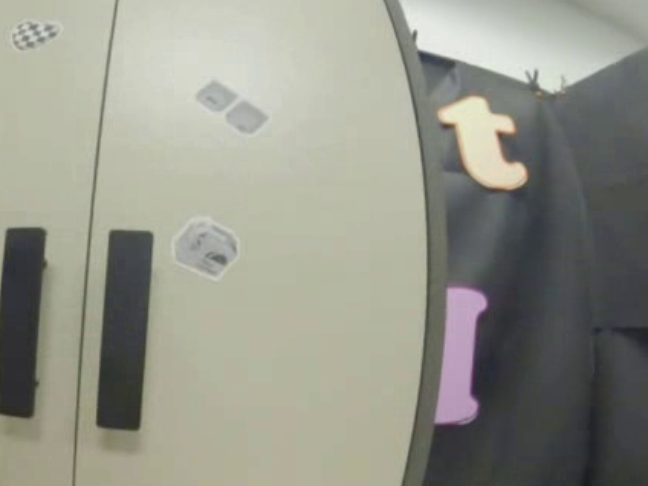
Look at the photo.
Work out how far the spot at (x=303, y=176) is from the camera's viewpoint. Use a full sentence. The camera is separated from the spot at (x=303, y=176) by 331 mm.
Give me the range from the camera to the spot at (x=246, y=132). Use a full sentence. The camera depth at the spot at (x=246, y=132) is 331 mm.
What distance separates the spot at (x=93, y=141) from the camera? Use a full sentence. The camera is separated from the spot at (x=93, y=141) by 307 mm.
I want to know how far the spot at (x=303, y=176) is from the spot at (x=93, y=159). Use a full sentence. The segment joining the spot at (x=303, y=176) and the spot at (x=93, y=159) has a length of 140 mm.
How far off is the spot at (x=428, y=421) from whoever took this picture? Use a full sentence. The depth of the spot at (x=428, y=421) is 314 mm.
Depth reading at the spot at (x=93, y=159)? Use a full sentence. Measured from the camera, the spot at (x=93, y=159) is 303 mm away.
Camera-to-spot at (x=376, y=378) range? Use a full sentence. Along the camera's viewing axis, the spot at (x=376, y=378) is 311 mm out.
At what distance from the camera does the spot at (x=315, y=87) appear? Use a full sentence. From the viewpoint of this photo, the spot at (x=315, y=87) is 355 mm away.
